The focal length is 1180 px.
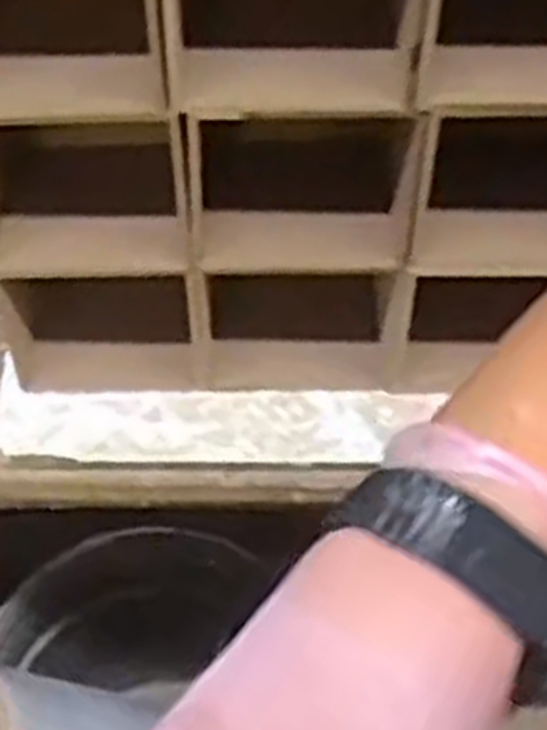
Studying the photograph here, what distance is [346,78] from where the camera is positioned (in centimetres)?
55.3

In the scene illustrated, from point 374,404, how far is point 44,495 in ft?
0.661

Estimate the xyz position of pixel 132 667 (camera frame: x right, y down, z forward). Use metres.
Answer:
(-0.138, 0.290, 1.179)

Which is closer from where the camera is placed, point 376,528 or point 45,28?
point 376,528

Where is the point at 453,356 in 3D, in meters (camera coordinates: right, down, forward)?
(0.105, -0.006, 0.714)

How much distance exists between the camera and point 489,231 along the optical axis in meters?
0.637

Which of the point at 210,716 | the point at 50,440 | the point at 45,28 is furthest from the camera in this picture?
the point at 50,440

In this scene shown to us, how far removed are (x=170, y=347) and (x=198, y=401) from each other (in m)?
0.036

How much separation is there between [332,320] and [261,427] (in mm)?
97

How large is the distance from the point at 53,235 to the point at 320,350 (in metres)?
0.185

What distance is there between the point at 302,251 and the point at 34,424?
19.7 cm

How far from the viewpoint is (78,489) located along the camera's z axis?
69.9 centimetres

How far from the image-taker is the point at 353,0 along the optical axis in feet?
1.948

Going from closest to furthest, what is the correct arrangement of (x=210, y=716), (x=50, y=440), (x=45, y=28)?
(x=210, y=716) → (x=45, y=28) → (x=50, y=440)

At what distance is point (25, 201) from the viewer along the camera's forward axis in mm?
718

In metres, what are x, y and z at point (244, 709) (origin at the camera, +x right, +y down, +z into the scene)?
(-0.007, 0.079, 0.286)

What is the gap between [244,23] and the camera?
0.616 m

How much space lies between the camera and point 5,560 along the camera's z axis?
4.276ft

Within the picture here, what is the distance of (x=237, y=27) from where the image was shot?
618 millimetres

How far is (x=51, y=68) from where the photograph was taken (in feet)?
1.803

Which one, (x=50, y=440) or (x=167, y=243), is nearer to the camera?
(x=167, y=243)

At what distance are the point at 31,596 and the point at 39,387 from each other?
0.377m

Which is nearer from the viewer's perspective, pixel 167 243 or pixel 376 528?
pixel 376 528
